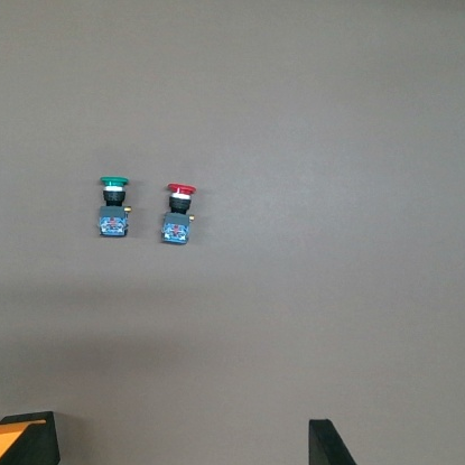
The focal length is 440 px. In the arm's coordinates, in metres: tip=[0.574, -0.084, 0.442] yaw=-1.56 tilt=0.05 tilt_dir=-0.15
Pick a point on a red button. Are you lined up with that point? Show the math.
Red button: at (176, 214)
Spot straight below the gripper: (196, 292)
Error right in the image ≈ -0.025 m
Error up in the image ≈ 0.108 m
Image right, in the arm's axes = (cos(yaw), sin(yaw)) = (cos(-1.56), sin(-1.56)) = (0.011, -1.000)
Image up, in the arm's axes = (-sin(yaw), cos(yaw)) = (1.000, 0.011)
Move = error right × image right + error up × image up = -0.025 × (0.011, -1.000) + 0.108 × (1.000, 0.011) = (0.108, 0.026) m
Target = tip + move = (0.574, -0.084) + (0.108, 0.026) = (0.682, -0.058) m
Length of the move = √(0.108² + 0.026²) = 0.111 m
Lined up (within 0.02 m)? 0.111 ≥ 0.02, so no
